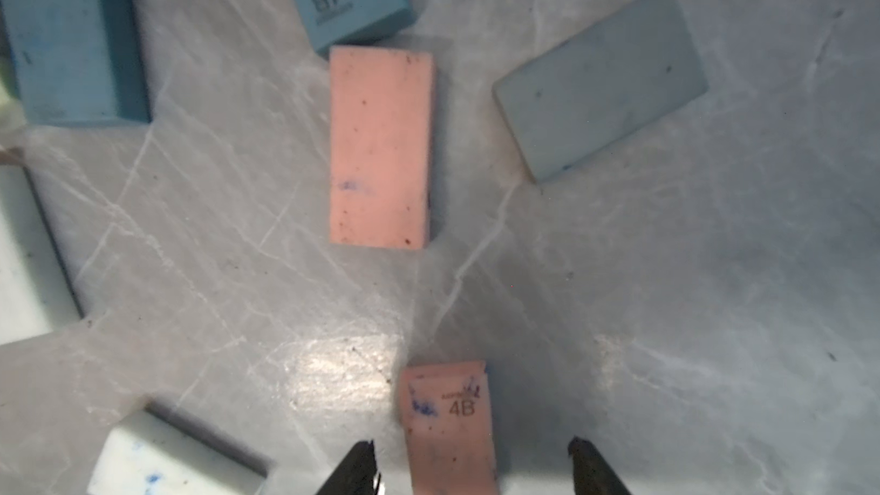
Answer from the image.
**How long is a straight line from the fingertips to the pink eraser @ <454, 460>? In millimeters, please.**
10 mm

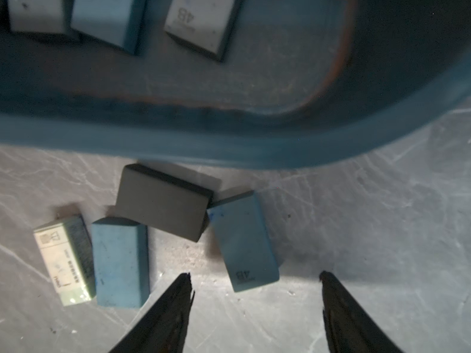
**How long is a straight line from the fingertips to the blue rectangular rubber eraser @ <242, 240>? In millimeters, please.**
20 mm

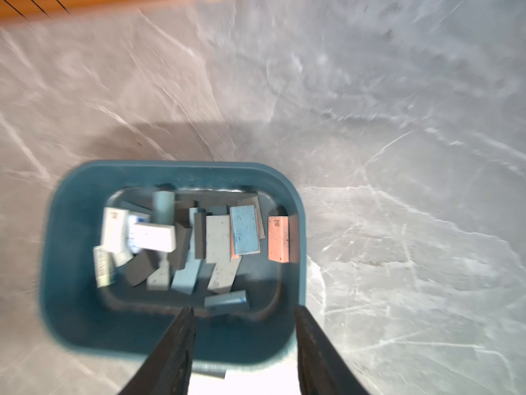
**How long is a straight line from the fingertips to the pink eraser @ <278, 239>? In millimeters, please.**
142 mm

